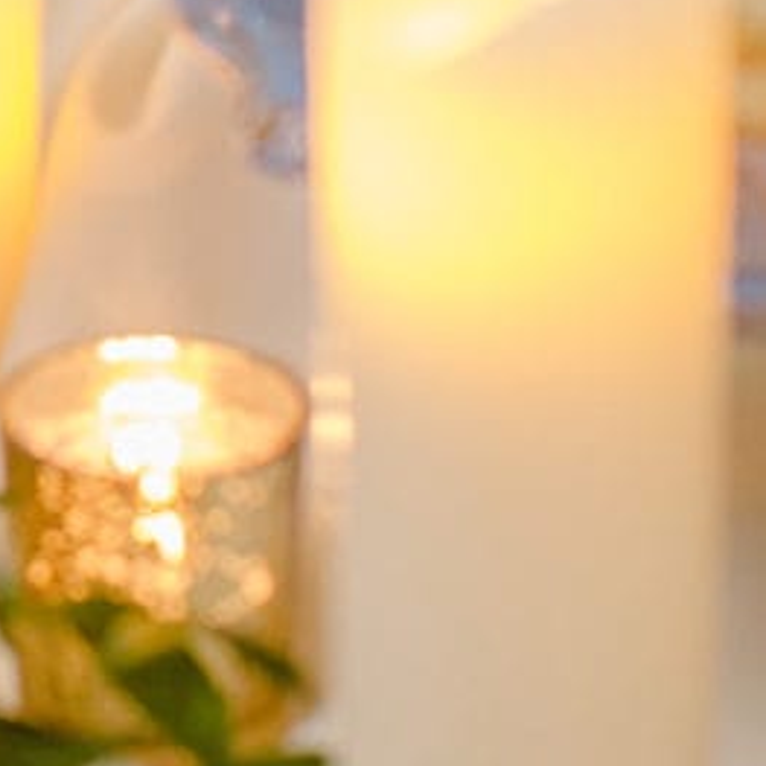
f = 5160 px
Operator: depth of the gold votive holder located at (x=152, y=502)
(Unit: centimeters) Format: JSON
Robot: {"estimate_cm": 96.1}
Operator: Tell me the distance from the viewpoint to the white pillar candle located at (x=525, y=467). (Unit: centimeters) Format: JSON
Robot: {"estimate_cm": 84.4}
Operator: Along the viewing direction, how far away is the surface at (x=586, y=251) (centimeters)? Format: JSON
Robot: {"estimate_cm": 83.4}
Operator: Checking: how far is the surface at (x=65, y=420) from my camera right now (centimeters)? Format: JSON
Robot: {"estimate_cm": 99.1}
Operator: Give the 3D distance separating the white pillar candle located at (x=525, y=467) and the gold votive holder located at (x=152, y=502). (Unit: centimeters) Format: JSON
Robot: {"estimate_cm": 13.0}
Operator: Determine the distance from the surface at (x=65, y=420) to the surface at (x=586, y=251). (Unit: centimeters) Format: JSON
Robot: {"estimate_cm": 17.9}
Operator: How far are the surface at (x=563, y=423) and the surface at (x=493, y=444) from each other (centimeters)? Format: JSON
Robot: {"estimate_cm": 1.2}
